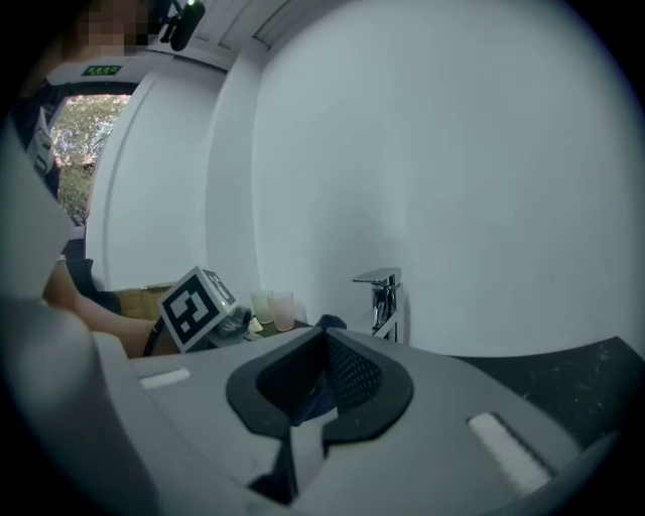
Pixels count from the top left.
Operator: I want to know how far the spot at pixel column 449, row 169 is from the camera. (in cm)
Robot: I'd say 19.5 centimeters.
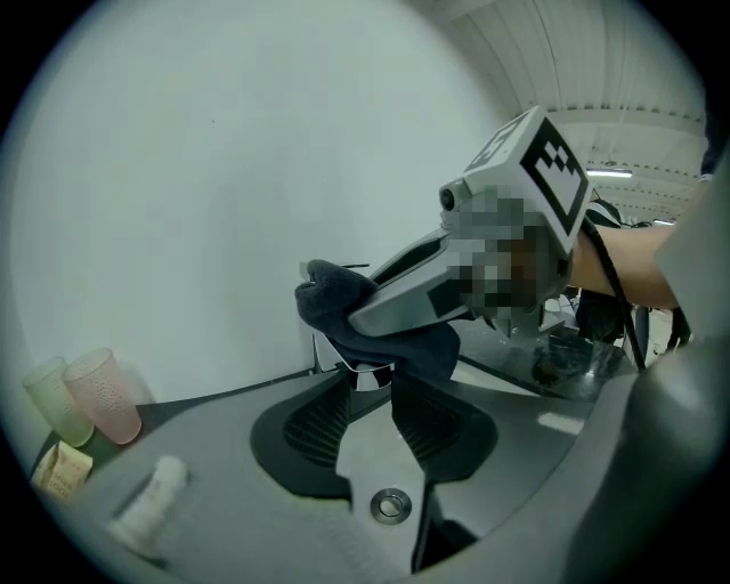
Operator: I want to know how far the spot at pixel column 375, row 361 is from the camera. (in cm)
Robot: I'd say 11.2 centimeters.
